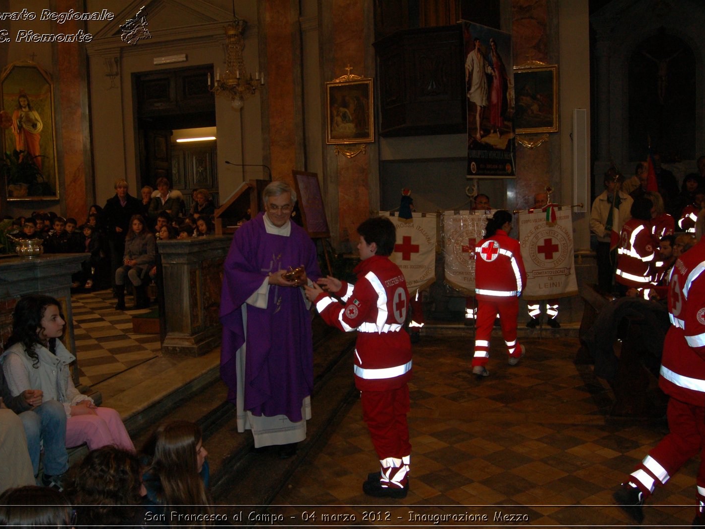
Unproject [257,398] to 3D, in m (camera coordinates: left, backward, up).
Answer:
(0.63, -3.78, -0.89)

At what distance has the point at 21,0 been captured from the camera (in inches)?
479

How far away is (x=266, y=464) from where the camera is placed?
391 cm

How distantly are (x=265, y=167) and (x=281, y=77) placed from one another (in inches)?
66.0

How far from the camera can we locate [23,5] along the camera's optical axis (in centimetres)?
1218

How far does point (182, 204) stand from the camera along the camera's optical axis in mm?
9731

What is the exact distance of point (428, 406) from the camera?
5364 mm

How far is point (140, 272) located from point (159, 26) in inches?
249

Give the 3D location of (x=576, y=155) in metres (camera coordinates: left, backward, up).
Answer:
(-3.25, -8.43, 1.59)

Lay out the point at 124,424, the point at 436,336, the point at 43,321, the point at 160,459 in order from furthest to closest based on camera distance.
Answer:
the point at 436,336, the point at 124,424, the point at 43,321, the point at 160,459

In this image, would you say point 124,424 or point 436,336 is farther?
point 436,336

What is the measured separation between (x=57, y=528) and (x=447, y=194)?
32.2 feet

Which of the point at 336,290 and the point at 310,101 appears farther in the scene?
the point at 310,101

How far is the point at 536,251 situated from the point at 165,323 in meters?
5.09

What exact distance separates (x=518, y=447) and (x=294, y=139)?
7590mm

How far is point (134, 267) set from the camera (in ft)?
25.9

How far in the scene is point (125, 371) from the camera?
476 centimetres

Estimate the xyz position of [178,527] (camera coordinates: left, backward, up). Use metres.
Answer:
(0.68, -2.20, -1.02)

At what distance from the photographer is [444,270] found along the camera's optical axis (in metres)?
8.34

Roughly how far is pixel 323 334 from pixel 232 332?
3.13 meters

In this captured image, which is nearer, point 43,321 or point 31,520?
point 31,520

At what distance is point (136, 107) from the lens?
39.7 ft

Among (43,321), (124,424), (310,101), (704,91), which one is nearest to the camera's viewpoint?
(43,321)
